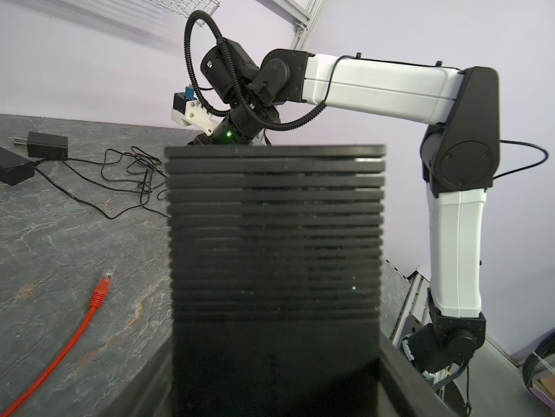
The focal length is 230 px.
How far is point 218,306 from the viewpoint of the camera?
68 millimetres

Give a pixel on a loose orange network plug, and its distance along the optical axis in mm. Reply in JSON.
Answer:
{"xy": [102, 285], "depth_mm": 279}

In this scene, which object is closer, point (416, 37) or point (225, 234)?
point (225, 234)

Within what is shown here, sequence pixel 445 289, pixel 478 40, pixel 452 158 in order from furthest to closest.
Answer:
pixel 478 40 > pixel 445 289 > pixel 452 158

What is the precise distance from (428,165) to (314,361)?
13.07 inches

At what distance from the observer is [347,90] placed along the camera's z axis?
31.1 cm

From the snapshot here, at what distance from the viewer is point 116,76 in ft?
1.695

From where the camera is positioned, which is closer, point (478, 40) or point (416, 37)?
point (478, 40)

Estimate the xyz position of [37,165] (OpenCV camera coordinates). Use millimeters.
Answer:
(-384, -64, 365)

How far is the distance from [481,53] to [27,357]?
0.934 metres

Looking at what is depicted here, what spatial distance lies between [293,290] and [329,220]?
22mm

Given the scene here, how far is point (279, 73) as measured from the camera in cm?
31.1

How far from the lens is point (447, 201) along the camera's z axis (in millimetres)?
315

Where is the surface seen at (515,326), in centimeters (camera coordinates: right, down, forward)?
(60.3, 27.8, 61.3)

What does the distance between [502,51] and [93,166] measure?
902mm

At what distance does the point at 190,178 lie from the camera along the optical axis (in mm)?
64

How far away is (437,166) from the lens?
0.969 feet

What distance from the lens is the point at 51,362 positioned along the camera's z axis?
8.73 inches

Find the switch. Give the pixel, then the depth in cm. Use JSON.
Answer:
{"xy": [273, 253], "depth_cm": 6.7}
